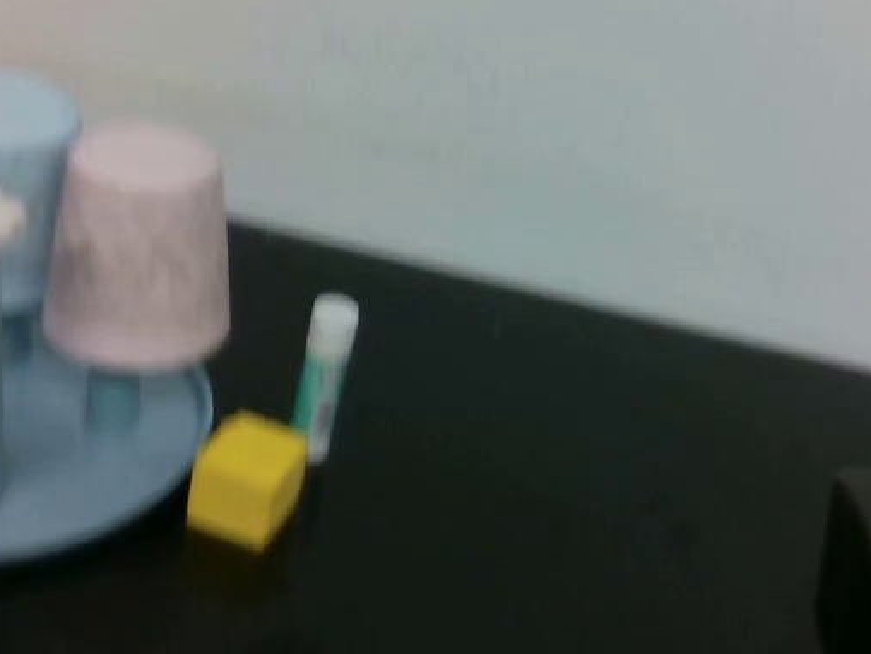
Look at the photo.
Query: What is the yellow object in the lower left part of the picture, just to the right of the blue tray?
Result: It is a small yellow cube.
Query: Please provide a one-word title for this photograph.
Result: Tabletop
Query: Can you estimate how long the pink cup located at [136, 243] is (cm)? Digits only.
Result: 9.2
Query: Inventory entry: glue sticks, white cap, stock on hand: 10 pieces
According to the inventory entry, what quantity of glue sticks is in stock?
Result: 10 pieces
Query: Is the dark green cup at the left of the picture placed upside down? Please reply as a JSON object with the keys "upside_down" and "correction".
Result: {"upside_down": true, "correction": "No dark green cup is visible; the inverted cups at the left are pale pink and pale blue."}
